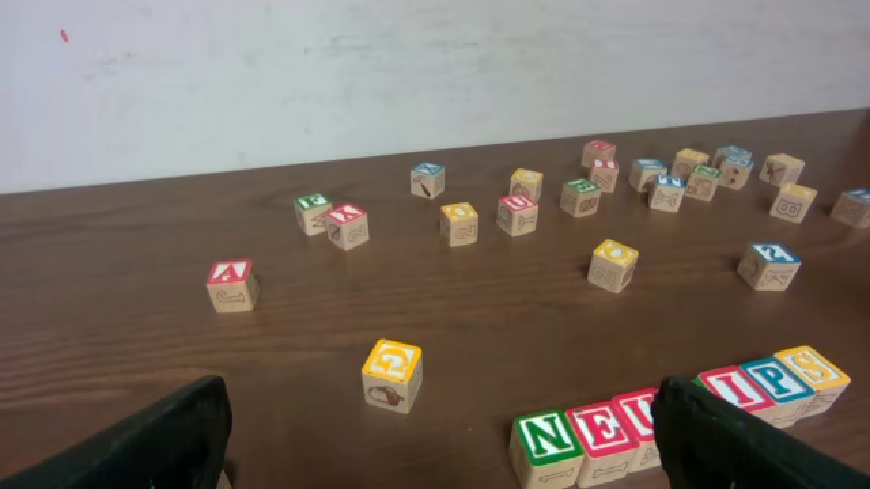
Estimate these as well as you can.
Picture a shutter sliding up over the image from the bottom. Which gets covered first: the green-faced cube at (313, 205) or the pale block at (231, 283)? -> the pale block
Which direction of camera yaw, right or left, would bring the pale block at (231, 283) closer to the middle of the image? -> left
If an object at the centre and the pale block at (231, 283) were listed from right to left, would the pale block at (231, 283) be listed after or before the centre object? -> after
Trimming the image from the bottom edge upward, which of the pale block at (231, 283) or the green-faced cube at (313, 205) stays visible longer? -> the green-faced cube
